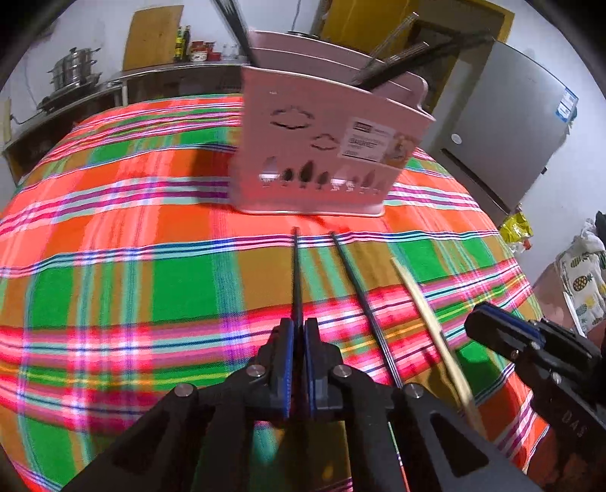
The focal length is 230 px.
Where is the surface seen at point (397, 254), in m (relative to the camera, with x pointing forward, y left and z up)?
(0.186, -0.083, 0.009)

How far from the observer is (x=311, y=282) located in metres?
0.149

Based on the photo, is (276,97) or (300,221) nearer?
(276,97)

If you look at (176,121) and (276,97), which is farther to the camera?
(176,121)

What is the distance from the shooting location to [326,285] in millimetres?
151

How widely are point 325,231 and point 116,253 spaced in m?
0.157

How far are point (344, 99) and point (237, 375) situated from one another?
0.509 ft

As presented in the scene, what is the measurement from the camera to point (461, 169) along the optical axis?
0.872 meters

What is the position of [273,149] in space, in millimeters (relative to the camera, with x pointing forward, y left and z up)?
(141, 18, 77)

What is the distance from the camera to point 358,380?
0.073 m

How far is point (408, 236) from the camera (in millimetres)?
204

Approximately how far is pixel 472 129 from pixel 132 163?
1261mm

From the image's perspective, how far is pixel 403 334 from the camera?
0.461ft

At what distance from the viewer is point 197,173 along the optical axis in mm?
187

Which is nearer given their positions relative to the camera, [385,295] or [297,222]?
[385,295]

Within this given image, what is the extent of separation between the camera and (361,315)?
0.143 meters

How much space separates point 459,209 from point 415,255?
168mm

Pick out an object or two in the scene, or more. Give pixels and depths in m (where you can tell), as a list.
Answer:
- grey fridge (511, 144)
- plaid tablecloth (151, 272): 0.123 m
- pink utensil basket (322, 151): 0.148 m
